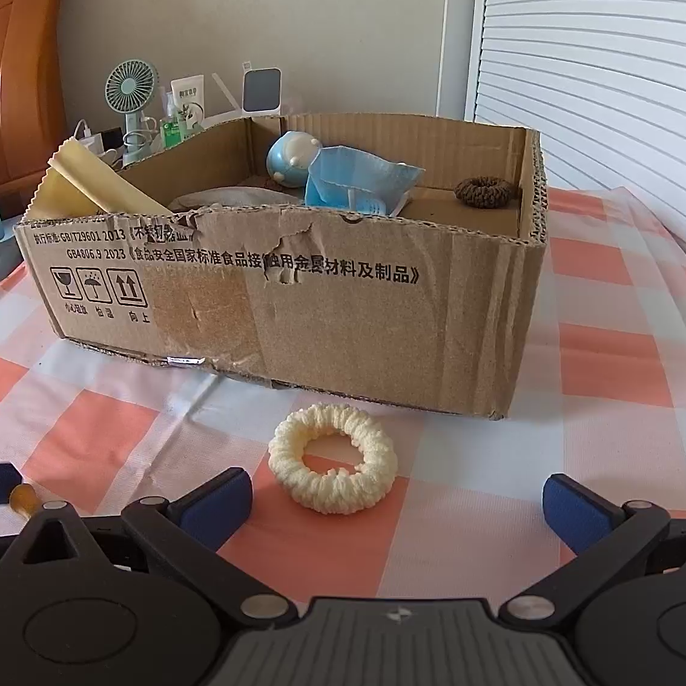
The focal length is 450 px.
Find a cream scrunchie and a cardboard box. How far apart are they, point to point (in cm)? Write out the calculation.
Cream scrunchie: pixel (338, 490), depth: about 13.9 cm
Cardboard box: pixel (412, 310), depth: about 14.2 cm
Difference in the image plane: about 6.2 cm
Depth difference = 14.2 - 13.9 = 0.3 cm
Distance = sqrt(difference in the image plane^2 + depth difference^2) = sqrt(6.2^2 + 0.3^2) = 6.2 cm
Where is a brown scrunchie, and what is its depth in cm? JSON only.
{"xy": [479, 192], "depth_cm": 30.2}
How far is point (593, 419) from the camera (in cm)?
17.6
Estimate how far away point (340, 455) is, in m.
0.16
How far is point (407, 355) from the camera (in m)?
0.15
